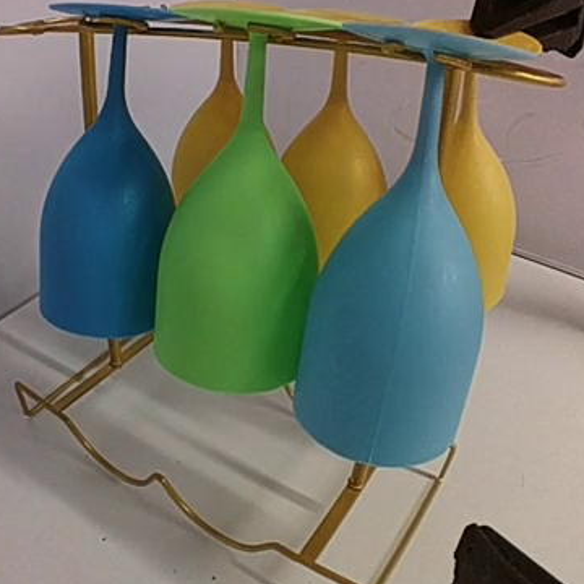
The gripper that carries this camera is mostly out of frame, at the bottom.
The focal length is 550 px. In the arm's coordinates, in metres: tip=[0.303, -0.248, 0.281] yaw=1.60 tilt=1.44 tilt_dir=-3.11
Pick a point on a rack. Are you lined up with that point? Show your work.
Rack: at (206, 528)
Where the gripper would land if lowered vertically: below the picture
Error right in the picture ≈ -0.018 m
Error up in the picture ≈ 0.177 m
Picture right, in the arm's axes = (cos(yaw), sin(yaw)) = (cos(1.60), sin(1.60)) = (-0.029, 1.000)
Picture up, in the arm's axes = (-sin(yaw), cos(yaw)) = (-1.000, -0.029)
Move = error right * picture right + error up * picture up = -0.018 * (-0.029, 1.000) + 0.177 * (-1.000, -0.029) = (-0.176, -0.023) m
New position = tip + move = (0.303, -0.248) + (-0.176, -0.023) = (0.127, -0.271) m
Distance to move = sqrt((-0.176)^2 + (-0.023)^2) = 0.177 m
Lined up (within 0.02 m)? 0.177 >= 0.02, so no
